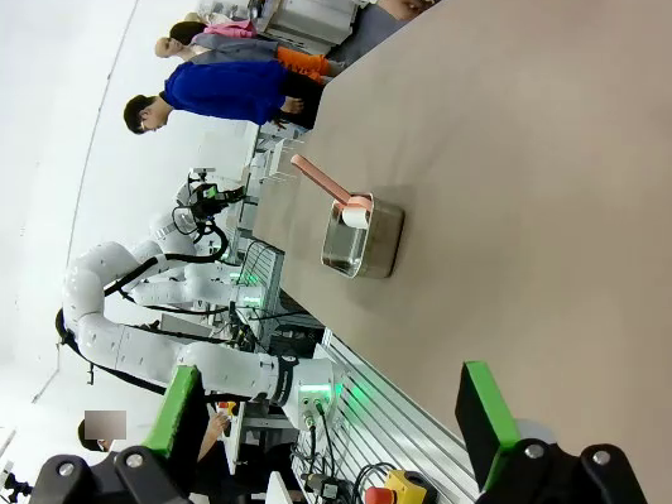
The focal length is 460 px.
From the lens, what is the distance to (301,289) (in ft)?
3.487

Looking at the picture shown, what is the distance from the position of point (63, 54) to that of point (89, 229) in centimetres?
187.5

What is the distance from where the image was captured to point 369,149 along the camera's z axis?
0.844 m

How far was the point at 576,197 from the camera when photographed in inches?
14.34

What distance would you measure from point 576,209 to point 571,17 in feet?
0.691

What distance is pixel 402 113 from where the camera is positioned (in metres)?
0.736

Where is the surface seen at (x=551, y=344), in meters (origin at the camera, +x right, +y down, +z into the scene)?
(0.185, 0.079, 0.359)

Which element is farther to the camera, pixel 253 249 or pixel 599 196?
pixel 253 249

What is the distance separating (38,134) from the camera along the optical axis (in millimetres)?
3922

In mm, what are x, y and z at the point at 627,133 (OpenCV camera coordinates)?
(240, -98, 317)

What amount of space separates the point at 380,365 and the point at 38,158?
469.4 cm

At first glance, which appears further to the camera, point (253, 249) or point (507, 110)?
point (253, 249)

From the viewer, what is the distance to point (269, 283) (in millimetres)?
2229

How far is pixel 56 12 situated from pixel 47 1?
186 mm

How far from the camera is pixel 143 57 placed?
165.38 inches

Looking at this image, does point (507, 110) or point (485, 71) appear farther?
point (485, 71)

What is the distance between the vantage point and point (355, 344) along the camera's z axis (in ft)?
2.389
